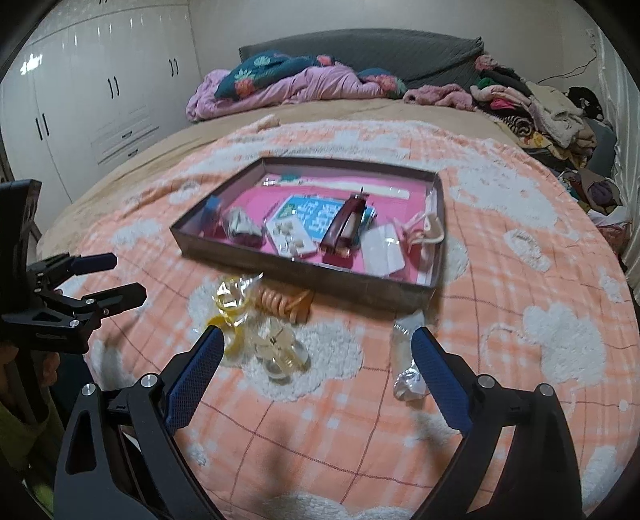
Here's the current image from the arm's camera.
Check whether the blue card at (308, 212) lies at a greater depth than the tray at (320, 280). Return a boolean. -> True
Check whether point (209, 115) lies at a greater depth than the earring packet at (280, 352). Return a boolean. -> True
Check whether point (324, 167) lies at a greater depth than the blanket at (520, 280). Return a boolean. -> True
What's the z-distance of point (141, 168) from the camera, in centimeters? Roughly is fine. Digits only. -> 76
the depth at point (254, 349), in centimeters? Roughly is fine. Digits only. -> 20
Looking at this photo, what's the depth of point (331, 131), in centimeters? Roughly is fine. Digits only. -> 63
